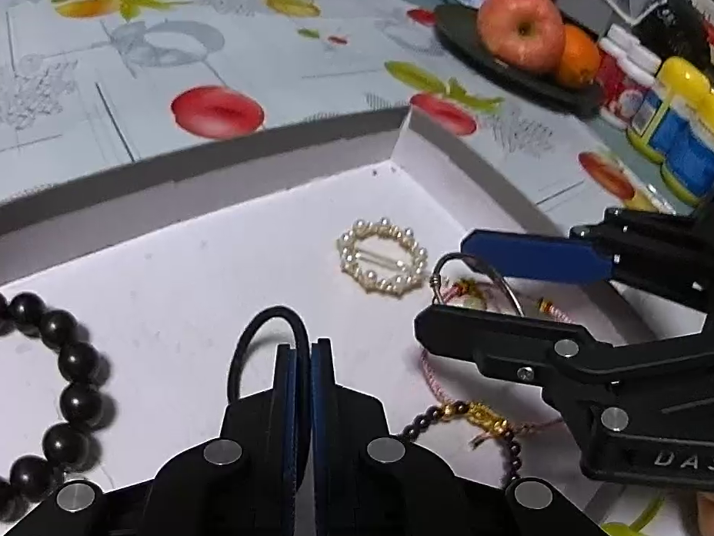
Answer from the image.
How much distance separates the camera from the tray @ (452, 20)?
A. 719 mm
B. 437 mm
B. 437 mm
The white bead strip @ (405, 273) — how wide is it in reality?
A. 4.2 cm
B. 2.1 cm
A. 4.2 cm
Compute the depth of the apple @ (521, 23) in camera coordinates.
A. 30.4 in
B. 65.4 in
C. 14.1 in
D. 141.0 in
C. 14.1 in
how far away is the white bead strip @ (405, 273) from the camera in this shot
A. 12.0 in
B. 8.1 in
B. 8.1 in
